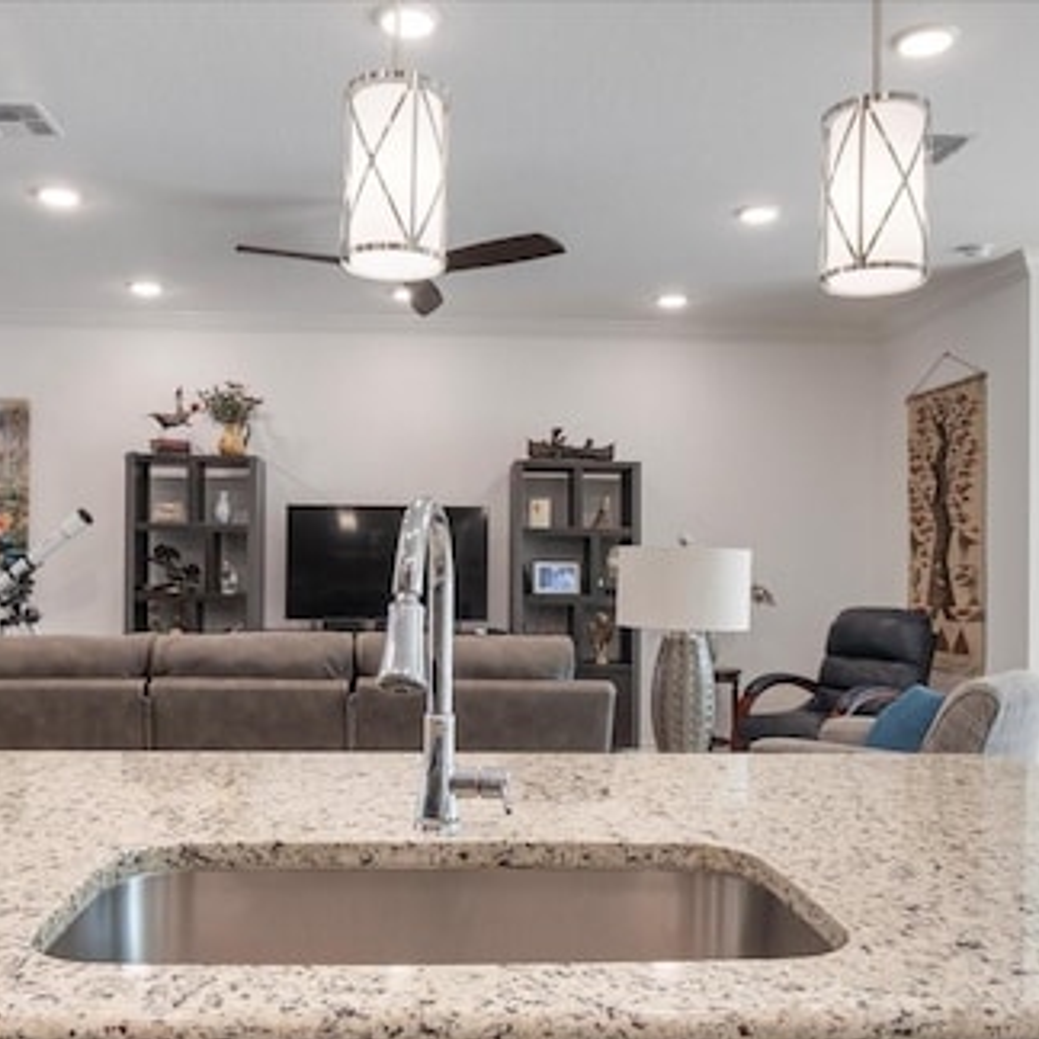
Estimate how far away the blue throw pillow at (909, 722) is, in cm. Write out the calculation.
Edges: (922, 685), (890, 751)
True span ≈ 22.1 cm
Span in pixels = √((922 − 890)² + (751 − 685)²) = 73 px
Focal length ≈ 1110 px
Distance = focal length × true span / span in pixels = 1110 × 22.1 / 73 = 336.0 cm
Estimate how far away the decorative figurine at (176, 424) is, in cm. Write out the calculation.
Edges: (180, 386), (179, 454)
True span ≈ 37.6 cm
Span in pixels = √((180 − 179)² + (454 − 386)²) = 68 px
Distance = focal length × true span / span in pixels = 1110 × 37.6 / 68 = 613.8 cm
